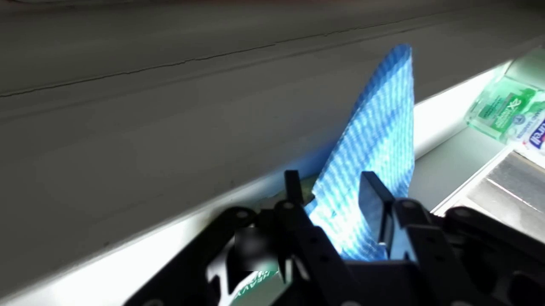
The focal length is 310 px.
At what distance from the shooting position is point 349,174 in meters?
0.206

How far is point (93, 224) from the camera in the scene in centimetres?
14.7

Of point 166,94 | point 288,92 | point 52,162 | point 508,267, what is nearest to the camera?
point 508,267

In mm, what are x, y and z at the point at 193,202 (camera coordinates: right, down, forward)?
(-43, 25, 164)

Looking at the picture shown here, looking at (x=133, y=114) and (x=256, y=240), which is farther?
(x=133, y=114)

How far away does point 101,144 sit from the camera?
8.15 inches

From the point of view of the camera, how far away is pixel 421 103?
28.6cm

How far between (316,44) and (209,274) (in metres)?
0.359

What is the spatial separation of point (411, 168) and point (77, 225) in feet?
0.869

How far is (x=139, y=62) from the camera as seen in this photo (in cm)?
27.9

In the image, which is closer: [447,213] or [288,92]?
[447,213]

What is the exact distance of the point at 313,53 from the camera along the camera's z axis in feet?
1.256

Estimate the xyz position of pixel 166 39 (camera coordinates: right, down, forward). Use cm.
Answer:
(-10.1, -10.8, 29.1)

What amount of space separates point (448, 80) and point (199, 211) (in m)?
0.294

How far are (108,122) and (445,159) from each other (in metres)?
0.382

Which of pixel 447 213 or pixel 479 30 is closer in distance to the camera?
pixel 447 213

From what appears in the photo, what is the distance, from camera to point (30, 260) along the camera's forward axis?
0.131m

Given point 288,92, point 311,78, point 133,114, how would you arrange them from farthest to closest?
point 311,78, point 288,92, point 133,114

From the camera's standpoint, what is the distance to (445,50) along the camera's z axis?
0.439 meters

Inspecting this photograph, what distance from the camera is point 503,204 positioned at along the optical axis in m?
0.509

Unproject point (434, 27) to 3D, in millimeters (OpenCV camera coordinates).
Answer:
(273, -219, 535)

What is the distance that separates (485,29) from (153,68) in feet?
1.876

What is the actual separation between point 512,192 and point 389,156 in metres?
0.398
